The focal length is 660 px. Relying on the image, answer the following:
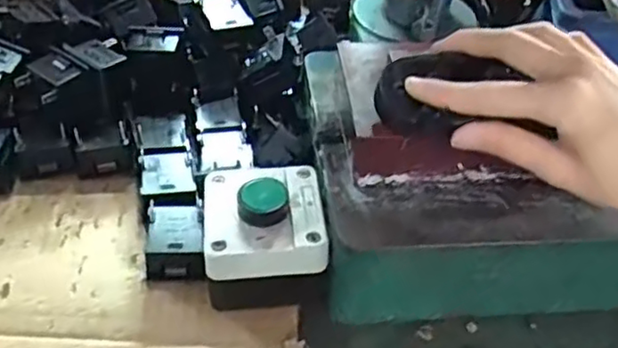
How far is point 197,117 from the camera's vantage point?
1.554ft

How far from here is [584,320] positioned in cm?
40.2

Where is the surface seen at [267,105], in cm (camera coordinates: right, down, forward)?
(-2.9, -4.8, 46.3)

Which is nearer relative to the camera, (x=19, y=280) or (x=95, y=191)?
(x=19, y=280)

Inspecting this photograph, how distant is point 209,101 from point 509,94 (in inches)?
9.30

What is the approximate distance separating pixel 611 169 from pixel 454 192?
8.6 cm

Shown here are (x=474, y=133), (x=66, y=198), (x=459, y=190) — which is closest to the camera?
(x=474, y=133)

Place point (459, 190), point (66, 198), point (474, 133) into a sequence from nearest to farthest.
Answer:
1. point (474, 133)
2. point (459, 190)
3. point (66, 198)

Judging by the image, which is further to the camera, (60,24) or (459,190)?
(60,24)

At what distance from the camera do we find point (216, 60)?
1.582 ft

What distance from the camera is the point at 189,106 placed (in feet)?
1.578

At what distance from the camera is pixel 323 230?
364 millimetres

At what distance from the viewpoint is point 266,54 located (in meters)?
0.458

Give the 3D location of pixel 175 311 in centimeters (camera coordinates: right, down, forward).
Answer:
(-7.7, 7.9, 38.1)

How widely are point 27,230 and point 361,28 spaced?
11.21 inches

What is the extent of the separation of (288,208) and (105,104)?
0.163m

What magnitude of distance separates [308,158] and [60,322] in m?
0.176

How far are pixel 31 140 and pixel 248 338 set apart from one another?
204 mm

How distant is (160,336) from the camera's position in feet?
1.209

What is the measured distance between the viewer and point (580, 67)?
0.318 m

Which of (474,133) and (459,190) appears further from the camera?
(459,190)

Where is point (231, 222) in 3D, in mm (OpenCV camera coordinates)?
(-43, 27, 366)

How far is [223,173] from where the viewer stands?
399 millimetres
